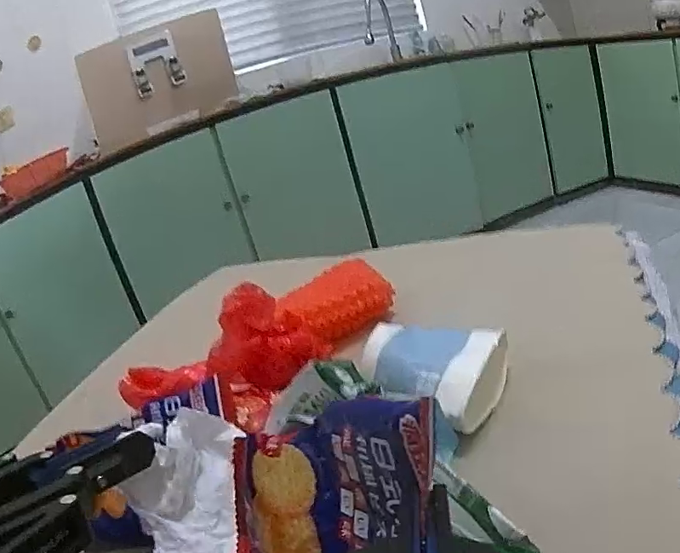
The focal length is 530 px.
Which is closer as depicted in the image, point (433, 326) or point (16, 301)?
point (433, 326)

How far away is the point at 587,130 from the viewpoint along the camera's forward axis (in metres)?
2.306

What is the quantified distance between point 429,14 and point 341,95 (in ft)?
3.465

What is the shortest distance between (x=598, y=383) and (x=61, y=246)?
5.544 ft

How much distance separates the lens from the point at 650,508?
179 millimetres

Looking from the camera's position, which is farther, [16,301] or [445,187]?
[445,187]

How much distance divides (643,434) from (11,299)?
182.1cm

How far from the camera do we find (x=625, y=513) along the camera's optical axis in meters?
0.183

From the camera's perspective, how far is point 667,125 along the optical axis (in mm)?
1980

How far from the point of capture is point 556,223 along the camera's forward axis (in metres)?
2.117

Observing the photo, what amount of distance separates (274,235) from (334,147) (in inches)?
14.85

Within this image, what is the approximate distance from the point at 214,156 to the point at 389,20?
1.137 metres

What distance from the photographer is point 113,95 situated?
172.5 cm

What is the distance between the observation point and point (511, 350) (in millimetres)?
335

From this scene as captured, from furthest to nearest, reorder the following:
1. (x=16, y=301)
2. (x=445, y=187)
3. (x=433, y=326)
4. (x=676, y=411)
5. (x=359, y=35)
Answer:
(x=359, y=35) > (x=445, y=187) > (x=16, y=301) > (x=433, y=326) > (x=676, y=411)

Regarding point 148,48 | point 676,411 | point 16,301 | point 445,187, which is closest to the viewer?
point 676,411

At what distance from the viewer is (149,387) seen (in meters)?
0.381

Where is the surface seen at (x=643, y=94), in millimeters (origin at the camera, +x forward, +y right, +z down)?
(2040, 1353, -915)

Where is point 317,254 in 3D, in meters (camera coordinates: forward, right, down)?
(1.912, -0.084, -0.081)

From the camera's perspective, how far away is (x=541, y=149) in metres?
2.201

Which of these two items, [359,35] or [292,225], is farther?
[359,35]

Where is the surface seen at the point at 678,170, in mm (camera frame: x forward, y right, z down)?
(2011, 1514, -553)

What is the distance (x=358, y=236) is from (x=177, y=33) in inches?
41.82
